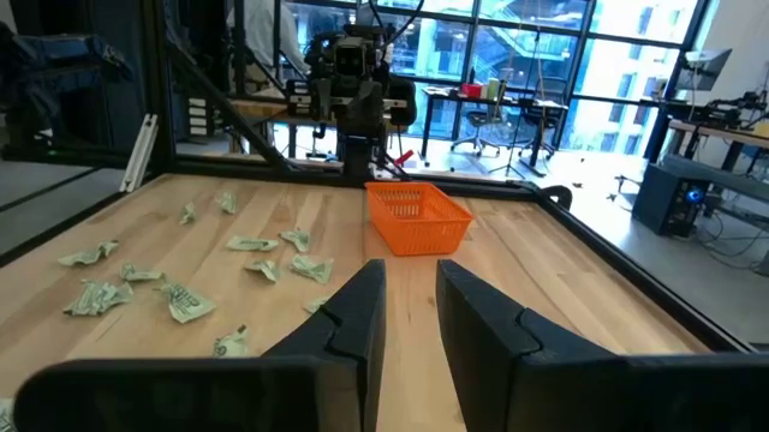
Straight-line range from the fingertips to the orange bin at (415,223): 378 millimetres.
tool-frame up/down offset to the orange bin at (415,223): 126 millimetres down.
